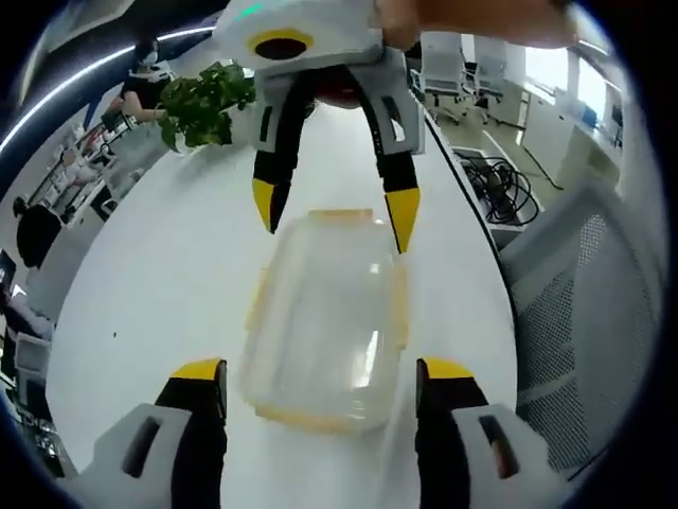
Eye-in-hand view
distance from point (489,245) to point (353,293)?
Options: 410 mm | 187 mm
187 mm
What's the range from the camera to point (489,245)?
Options: 237 mm | 718 mm | 413 mm
237 mm
which is nearer, point (277,366) or point (353,293)
Options: point (277,366) | point (353,293)
point (277,366)
How far off is point (499,376) from point (277,366)?
Options: 227 mm | 57 mm | 90 mm | 143 mm
227 mm
So how far away from us is point (476,202) in this picture?
Options: 412 mm | 288 mm
288 mm
